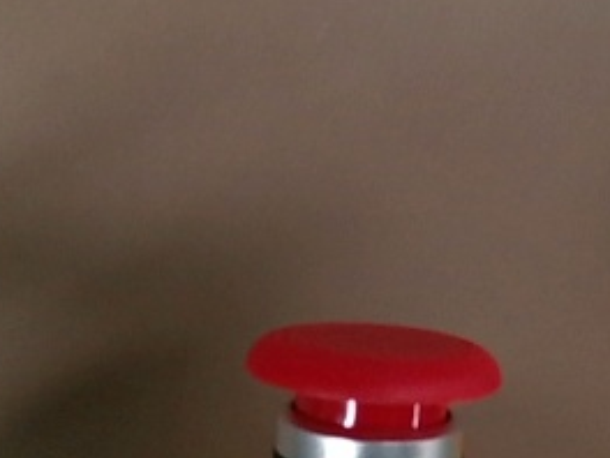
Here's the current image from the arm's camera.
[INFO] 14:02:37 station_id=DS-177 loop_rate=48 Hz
<question>The button near (370, 362) closer than 0.05 m to the lens? (Y/N)</question>
<answer>N</answer>
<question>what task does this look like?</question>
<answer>Possibly pressing the red mushroom-style button, but one still frame doesn't confirm it.</answer>
<question>Compute the depth of pixel (495, 10) in camera coordinates.</question>
<answer>0.366 m</answer>
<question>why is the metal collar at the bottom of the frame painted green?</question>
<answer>It's not green, it's silver</answer>
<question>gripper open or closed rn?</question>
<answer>Can't tell, no gripper in view</answer>
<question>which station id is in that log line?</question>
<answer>The station id is DS-177.</answer>
